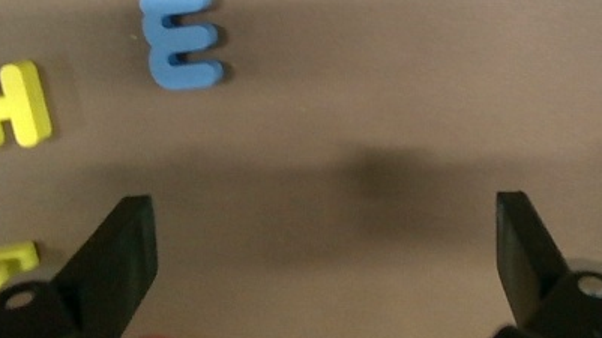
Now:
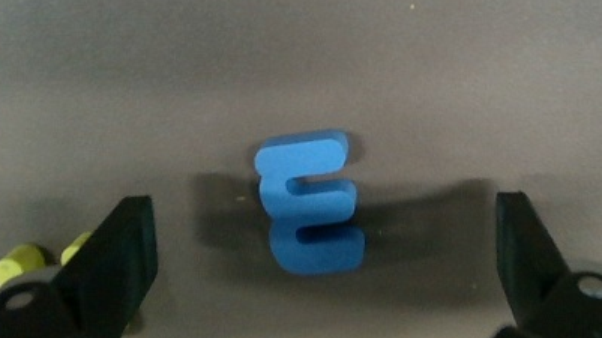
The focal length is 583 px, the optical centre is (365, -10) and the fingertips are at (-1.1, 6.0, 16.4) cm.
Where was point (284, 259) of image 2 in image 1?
[157, 75]
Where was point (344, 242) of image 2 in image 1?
[201, 64]
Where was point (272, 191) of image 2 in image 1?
[151, 25]
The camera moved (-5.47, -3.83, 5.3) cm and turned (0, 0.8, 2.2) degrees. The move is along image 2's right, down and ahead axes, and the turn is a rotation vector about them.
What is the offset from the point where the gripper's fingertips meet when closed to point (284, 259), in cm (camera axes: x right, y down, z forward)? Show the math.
Match in image 1: (157, 75)
Lens distortion: small
Without the rotation = (157, 75) rotated by (0, -0.8, -2.2) degrees = (151, 84)
Shift in y = 84 − 259 = -175 px
Pixels from centre = 84 − (-10) = 94 px
Depth = (focal length × move down − pixels from centre × move ahead) / shift = (583 × (-3.83) − 94 × 5.3) / (-175) = (-2232.89 − 498.2) / (-175) = -2731.09 / (-175) = 15.6 cm
Right of the camera = (x − centre x) × depth / focal length = (284 − 365) × 15.6 / 583 = -2.2 cm
Down from the camera = (y − centre y) × depth / focal length = (259 − (-10)) × 15.6 / 583 = 7.2 cm
Offset = (right, down, depth) − fingertips = (-2.2, 7.2, 15.6) − (-1.1, 6.0, 16.4) = (-1.1, 1.2, -0.8) cm
If I closed now, would that point be between the fingertips? maybe
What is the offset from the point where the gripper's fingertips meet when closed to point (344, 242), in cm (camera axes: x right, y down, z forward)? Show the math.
Match in image 1: (201, 64)
Lens distortion: small
Without the rotation = (201, 64) rotated by (0, -0.8, -2.2) degrees = (195, 71)
Shift in y = 71 − 242 = -171 px
Pixels from centre = 71 − (-10) = 81 px
Depth = (focal length × move down − pixels from centre × move ahead) / shift = (583 × (-3.83) − 81 × 5.3) / (-171) = (-2232.89 − 429.3) / (-171) = -2662.19 / (-171) = 15.6 cm
Right of the camera = (x − centre x) × depth / focal length = (344 − 365) × 15.6 / 583 = -0.6 cm
Down from the camera = (y − centre y) × depth / focal length = (242 − (-10)) × 15.6 / 583 = 6.7 cm
Offset = (right, down, depth) − fingertips = (-0.6, 6.7, 15.6) − (-1.1, 6.0, 16.4) = (0.5, 0.7, -0.8) cm
If I closed now, would that point be between the fingertips? yes
